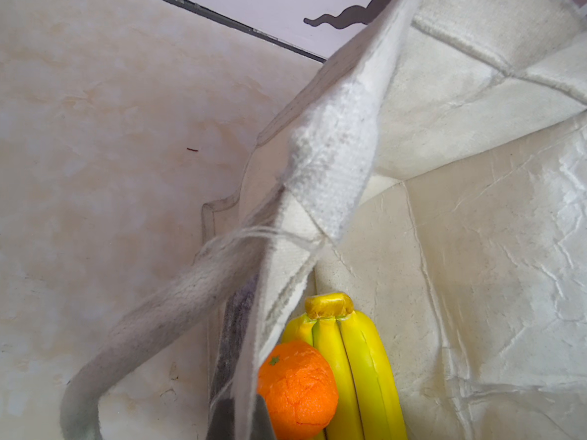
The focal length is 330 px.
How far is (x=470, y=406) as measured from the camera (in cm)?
27.8

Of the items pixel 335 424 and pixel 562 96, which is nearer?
pixel 562 96

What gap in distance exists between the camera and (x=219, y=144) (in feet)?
1.34

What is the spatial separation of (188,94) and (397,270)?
317 millimetres

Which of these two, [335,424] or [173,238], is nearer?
[335,424]

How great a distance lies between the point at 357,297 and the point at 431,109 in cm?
20.7

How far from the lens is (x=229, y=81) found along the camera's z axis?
45.8cm

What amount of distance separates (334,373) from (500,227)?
0.546 ft

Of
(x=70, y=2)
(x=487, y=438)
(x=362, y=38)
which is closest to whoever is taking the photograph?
(x=362, y=38)

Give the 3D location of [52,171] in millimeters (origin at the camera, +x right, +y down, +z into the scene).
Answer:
(-244, -47, 297)

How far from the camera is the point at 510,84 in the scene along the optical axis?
173mm

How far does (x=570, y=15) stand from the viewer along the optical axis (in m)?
0.14

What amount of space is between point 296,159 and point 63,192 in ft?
1.02

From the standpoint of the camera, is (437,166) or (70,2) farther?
(70,2)

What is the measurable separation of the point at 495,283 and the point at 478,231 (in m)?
0.04

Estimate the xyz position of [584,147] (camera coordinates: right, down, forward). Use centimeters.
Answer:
(14.7, -3.4, 20.3)

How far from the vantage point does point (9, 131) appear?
0.29m

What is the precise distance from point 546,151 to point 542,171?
11 mm

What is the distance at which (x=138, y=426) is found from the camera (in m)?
0.25

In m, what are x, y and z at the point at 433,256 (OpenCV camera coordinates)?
(0.114, 0.029, 0.306)

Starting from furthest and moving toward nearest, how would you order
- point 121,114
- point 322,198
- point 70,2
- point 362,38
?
point 70,2 > point 121,114 > point 362,38 > point 322,198

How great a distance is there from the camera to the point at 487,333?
27.2cm

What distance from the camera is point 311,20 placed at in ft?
1.82
